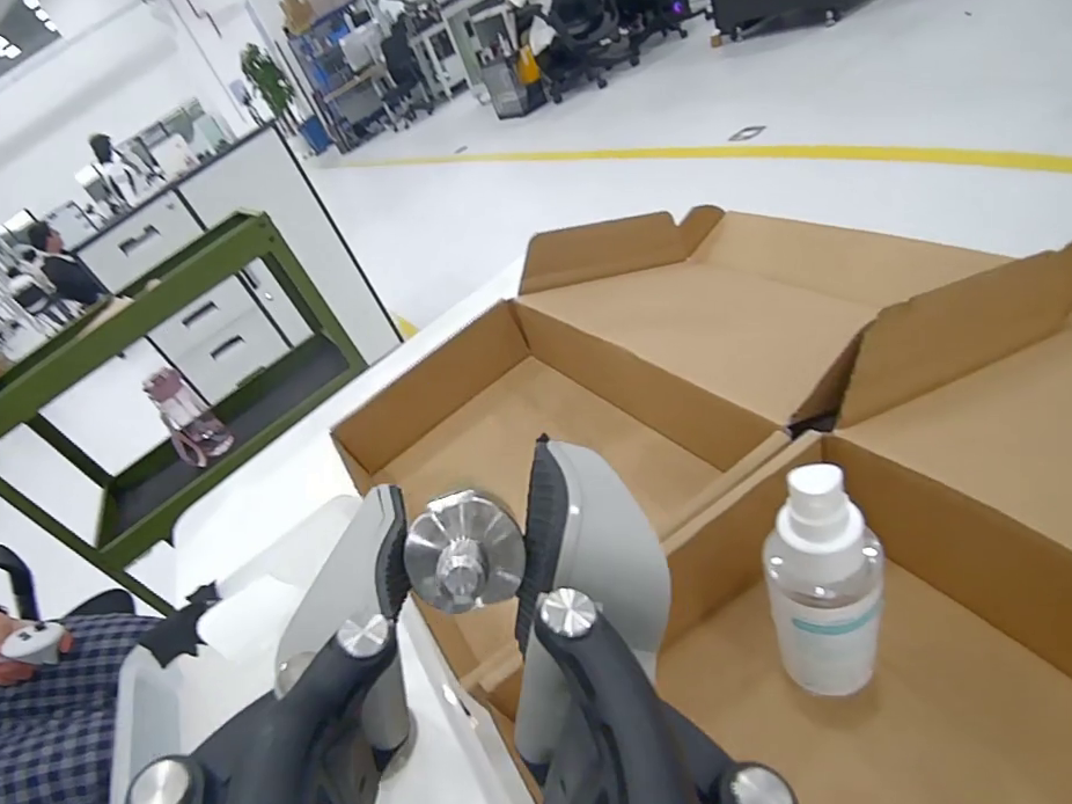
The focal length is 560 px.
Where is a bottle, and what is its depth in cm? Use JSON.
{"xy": [824, 596], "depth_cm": 19.1}
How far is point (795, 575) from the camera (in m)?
0.19
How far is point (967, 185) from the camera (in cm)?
136.0
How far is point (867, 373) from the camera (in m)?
0.25
